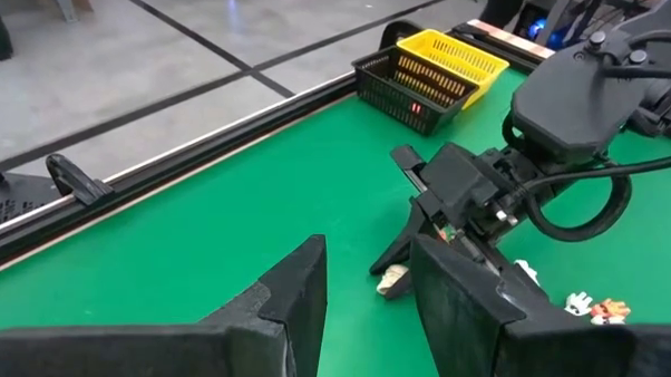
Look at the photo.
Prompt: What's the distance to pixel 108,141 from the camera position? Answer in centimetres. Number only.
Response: 155.4

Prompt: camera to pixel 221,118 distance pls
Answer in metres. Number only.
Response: 1.752

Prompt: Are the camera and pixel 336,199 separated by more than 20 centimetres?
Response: Yep

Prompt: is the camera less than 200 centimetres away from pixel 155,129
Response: Yep

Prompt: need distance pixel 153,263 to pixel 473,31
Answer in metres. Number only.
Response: 0.739

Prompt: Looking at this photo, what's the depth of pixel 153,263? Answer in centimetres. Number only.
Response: 31.2

